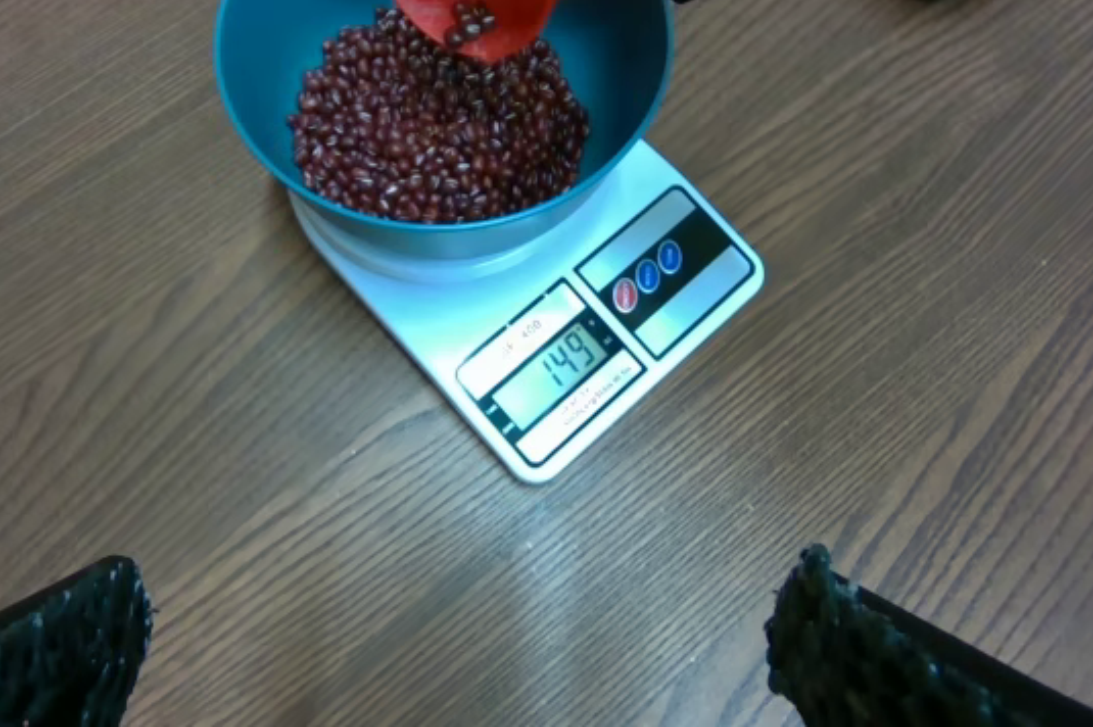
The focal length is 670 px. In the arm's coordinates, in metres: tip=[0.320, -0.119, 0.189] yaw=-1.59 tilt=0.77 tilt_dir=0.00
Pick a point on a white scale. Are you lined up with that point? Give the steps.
White scale: at (636, 342)
Where the gripper would land, going straight down: (479, 585)
Offset right in the picture ~ 0.070 m
Offset up in the picture ~ 0.103 m
Picture right, in the arm's axes = (cos(yaw), sin(yaw)) = (cos(-1.59), sin(-1.59)) = (-0.019, -1.000)
Picture up, in the arm's axes = (-sin(yaw), cos(yaw)) = (1.000, -0.019)
Move = offset right * picture right + offset up * picture up = 0.070 * (-0.019, -1.000) + 0.103 * (1.000, -0.019) = (0.102, -0.072) m
Target = tip + move = (0.320, -0.119) + (0.102, -0.072) = (0.422, -0.191) m
Length of the move = sqrt(0.102**2 + (-0.072)**2) = 0.125 m
Lined up (within 0.02 m)? 0.125 >= 0.02, so no
